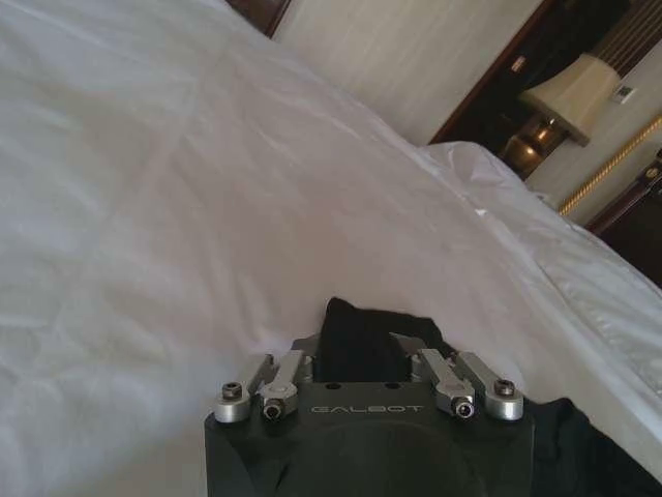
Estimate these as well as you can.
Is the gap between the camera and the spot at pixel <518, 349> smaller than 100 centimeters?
Yep

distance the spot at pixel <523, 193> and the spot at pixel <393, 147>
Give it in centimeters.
About 43.3 centimeters

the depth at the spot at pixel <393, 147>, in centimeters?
About 94.0 centimeters

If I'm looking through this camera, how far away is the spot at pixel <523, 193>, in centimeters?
About 112.0 centimeters

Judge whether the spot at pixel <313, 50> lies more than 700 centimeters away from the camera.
Nope

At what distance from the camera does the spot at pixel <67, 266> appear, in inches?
About 6.4 inches

